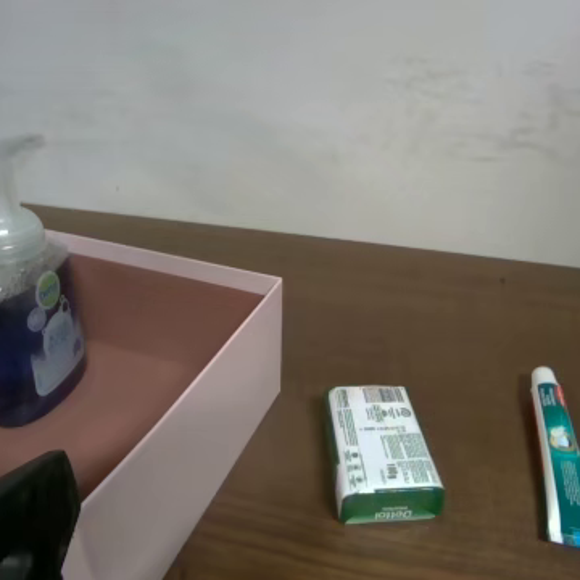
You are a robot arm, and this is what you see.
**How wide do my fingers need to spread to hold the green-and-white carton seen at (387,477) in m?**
about 0.053 m

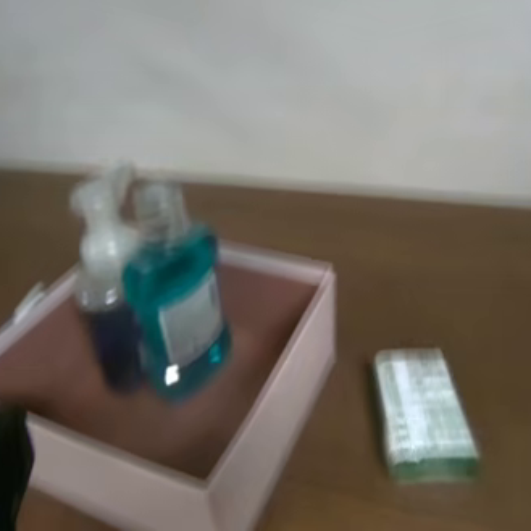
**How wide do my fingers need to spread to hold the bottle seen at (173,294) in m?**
about 0.069 m

